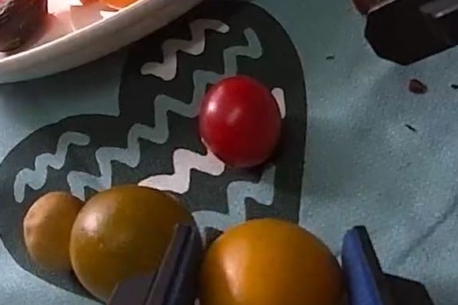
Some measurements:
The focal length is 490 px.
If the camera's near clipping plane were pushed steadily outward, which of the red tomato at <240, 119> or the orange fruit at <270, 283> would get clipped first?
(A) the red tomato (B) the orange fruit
B
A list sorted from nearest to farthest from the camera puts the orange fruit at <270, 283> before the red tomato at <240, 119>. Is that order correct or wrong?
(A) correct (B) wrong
A
